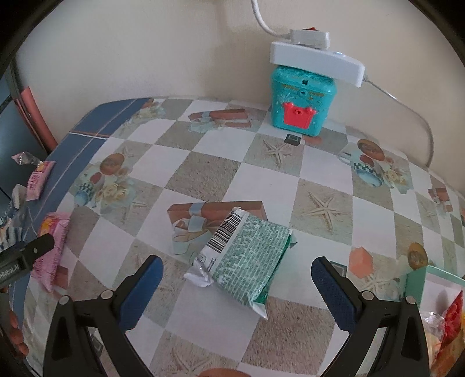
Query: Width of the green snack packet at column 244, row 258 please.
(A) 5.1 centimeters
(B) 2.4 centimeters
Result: (A) 5.1 centimeters
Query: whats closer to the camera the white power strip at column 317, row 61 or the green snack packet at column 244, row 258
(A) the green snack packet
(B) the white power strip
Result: (A) the green snack packet
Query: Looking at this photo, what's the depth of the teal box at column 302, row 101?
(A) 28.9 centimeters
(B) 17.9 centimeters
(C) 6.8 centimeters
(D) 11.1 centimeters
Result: (B) 17.9 centimeters
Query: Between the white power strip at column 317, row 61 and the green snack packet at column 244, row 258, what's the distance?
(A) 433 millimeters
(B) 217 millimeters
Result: (B) 217 millimeters
